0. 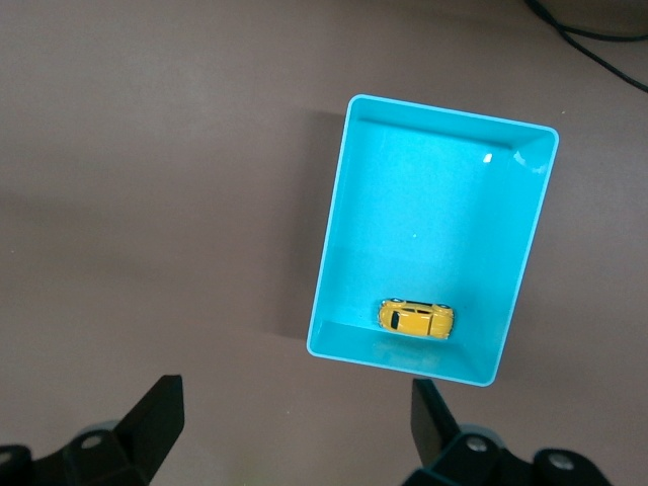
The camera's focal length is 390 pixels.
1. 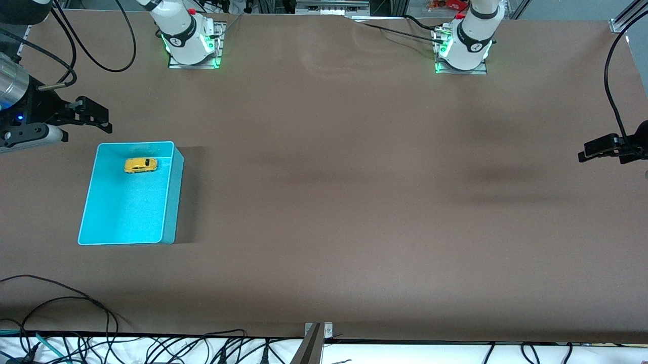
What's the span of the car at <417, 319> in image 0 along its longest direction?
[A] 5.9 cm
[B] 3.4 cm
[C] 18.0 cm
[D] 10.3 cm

[D]

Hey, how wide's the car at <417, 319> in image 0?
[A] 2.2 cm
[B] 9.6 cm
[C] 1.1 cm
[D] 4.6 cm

[D]

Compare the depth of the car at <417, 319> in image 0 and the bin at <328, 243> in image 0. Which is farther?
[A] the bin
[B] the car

[B]

